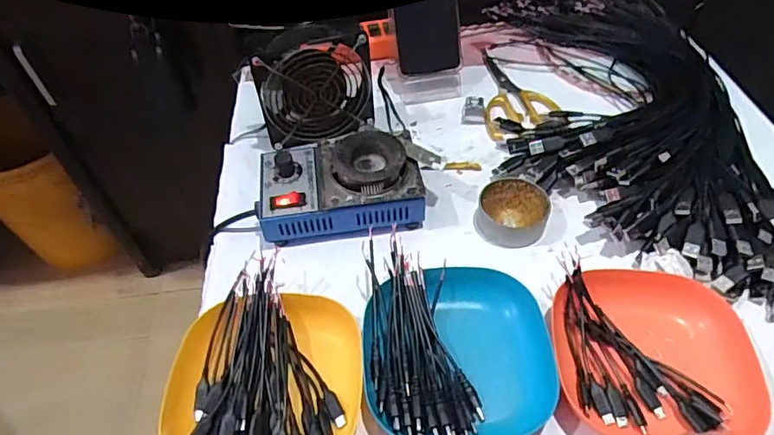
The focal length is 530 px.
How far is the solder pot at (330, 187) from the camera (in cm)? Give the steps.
Edge pixels: (256, 209), (424, 185)
Real size ≈ 16.3 cm
Size in pixels = √((424 − 256)² + (209 − 185)²) = 170 px
Depth = focal length × real size / size in pixels = 530 × 16.3 / 170 = 50.8 cm
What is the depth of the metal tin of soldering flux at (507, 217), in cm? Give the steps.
Edge pixels: (473, 214), (549, 214)
Real size ≈ 7.2 cm
Size in pixels = 549 − 473 = 76 px
Depth = focal length × real size / size in pixels = 530 × 7.2 / 76 = 50.2 cm
